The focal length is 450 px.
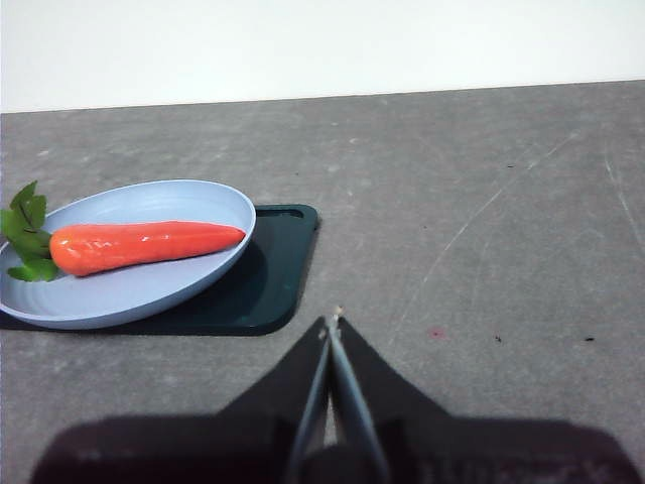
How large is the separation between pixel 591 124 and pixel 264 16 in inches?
18.90

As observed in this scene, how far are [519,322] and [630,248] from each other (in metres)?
0.127

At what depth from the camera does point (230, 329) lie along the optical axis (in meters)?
0.303

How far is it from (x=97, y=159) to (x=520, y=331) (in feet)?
1.799

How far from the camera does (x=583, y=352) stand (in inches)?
10.59

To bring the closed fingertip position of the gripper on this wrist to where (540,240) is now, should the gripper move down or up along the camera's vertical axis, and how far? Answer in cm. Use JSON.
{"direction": "up", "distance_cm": 3.0}

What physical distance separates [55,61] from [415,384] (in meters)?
0.808

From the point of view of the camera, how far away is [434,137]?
564 millimetres

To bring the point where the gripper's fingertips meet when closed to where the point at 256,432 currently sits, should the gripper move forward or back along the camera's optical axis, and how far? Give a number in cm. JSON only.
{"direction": "back", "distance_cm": 6.8}

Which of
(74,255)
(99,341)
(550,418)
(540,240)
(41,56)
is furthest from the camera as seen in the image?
(41,56)

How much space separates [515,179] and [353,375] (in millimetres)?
411

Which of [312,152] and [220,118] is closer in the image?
[312,152]

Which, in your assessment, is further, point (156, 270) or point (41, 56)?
point (41, 56)

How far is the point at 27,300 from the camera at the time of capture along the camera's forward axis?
328 millimetres

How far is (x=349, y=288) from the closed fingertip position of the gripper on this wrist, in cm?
21.2

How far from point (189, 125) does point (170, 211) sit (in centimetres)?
30.1

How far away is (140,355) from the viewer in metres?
0.296

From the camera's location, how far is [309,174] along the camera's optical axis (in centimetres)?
50.7

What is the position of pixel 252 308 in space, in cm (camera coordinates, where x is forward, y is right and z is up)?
(31.8, -5.5, -4.7)

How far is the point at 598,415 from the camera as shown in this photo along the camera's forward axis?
0.770ft

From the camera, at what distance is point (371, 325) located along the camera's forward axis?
302 mm

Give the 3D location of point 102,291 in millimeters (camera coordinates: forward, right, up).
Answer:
(341, -171, -38)

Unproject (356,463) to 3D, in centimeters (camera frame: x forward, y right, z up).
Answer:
(9.2, 0.5, -4.5)

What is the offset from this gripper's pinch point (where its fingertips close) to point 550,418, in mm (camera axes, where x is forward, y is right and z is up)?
(113, 113, -62)

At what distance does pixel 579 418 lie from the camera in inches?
9.21

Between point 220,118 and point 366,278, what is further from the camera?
point 220,118

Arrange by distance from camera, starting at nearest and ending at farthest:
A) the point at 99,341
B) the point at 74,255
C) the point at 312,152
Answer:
1. the point at 99,341
2. the point at 74,255
3. the point at 312,152
